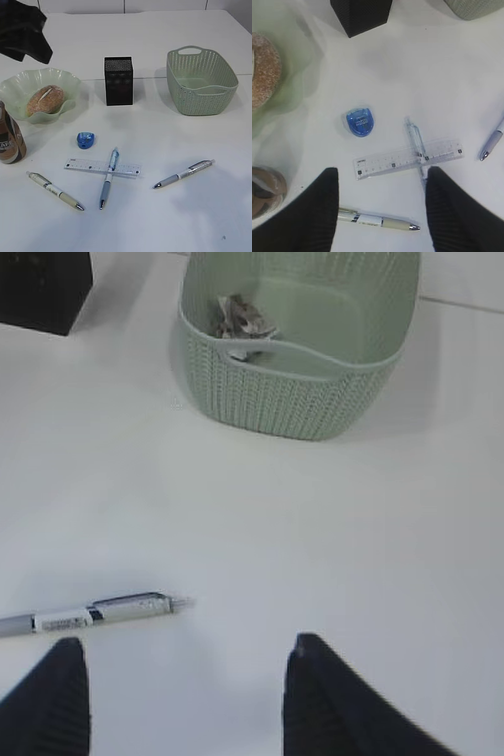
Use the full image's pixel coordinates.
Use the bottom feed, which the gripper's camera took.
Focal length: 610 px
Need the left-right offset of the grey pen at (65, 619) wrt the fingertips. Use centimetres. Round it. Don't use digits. Left seven centimetres
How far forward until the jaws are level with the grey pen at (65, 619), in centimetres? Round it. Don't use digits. Twenty-one centimetres
